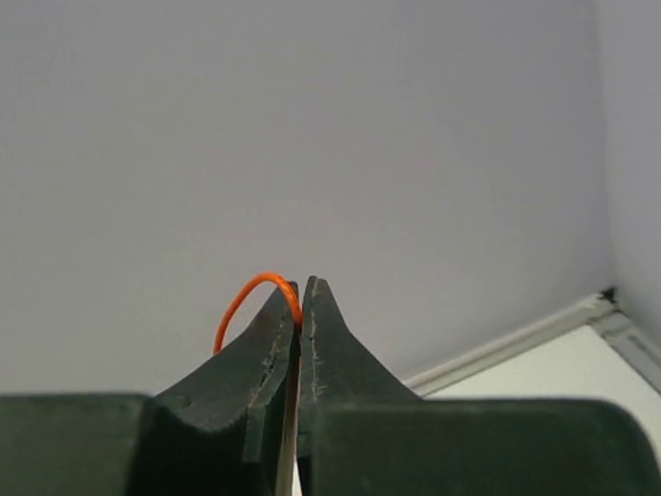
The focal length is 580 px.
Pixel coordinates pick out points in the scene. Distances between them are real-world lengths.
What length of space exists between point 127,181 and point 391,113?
0.265 m

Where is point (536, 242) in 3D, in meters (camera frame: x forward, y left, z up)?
(0.707, -0.252, 0.007)

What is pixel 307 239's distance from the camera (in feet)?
2.051

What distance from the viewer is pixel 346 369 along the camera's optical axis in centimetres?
8.8

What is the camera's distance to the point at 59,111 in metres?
0.486

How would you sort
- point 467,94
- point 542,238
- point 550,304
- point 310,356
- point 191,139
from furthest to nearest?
1. point 550,304
2. point 542,238
3. point 467,94
4. point 191,139
5. point 310,356

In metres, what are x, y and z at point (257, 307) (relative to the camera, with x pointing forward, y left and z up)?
(0.654, 0.082, -0.066)

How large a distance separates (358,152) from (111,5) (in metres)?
0.264

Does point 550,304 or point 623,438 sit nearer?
point 623,438

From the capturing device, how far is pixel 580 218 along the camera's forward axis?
0.703 metres

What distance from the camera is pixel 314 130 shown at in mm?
561

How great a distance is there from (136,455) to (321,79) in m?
0.527

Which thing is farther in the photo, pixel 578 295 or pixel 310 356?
pixel 578 295

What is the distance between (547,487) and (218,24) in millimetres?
502

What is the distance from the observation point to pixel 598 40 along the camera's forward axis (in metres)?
0.584

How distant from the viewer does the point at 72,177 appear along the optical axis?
1.718 feet

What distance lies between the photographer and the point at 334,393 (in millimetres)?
79

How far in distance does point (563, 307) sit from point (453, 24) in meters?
0.426

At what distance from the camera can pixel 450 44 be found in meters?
0.548

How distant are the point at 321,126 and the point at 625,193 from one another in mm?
365

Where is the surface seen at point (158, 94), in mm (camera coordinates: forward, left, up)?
(499, 152, 136)

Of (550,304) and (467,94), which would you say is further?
(550,304)

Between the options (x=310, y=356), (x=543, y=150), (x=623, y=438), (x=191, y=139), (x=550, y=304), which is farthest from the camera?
(x=550, y=304)
